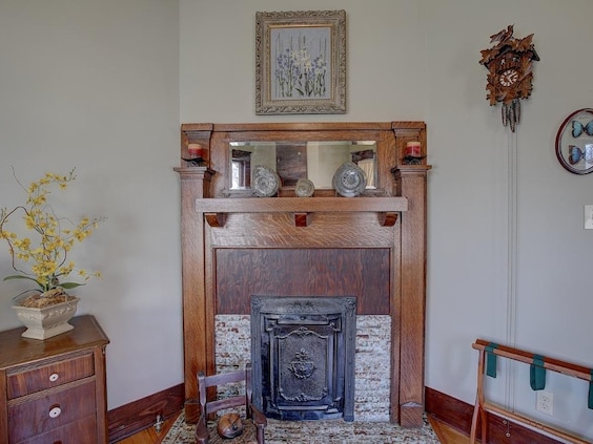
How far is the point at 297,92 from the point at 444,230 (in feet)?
4.70

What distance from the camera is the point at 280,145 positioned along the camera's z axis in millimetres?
2085

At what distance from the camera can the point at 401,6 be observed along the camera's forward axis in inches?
80.8

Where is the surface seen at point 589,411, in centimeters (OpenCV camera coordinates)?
(153, 100, 150)

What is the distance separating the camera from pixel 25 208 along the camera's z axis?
1.61 meters

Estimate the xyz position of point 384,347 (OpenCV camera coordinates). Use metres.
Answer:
(0.61, 0.88, 2.02)

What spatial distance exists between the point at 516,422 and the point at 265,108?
8.39 feet

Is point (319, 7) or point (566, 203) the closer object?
point (566, 203)

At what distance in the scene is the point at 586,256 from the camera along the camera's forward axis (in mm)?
1509

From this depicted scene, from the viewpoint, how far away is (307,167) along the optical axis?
81.7 inches

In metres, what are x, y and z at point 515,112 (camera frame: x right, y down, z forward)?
(1.29, -0.64, 1.68)

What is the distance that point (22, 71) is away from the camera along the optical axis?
5.28 ft

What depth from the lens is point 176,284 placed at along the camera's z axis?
6.96 feet

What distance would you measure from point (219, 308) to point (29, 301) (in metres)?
1.01

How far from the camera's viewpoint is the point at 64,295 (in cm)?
152

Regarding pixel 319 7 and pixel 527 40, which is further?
pixel 319 7

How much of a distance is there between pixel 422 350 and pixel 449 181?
117 centimetres

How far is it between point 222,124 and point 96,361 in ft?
5.22

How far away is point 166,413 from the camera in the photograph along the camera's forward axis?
6.79 feet

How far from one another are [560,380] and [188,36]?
10.5ft
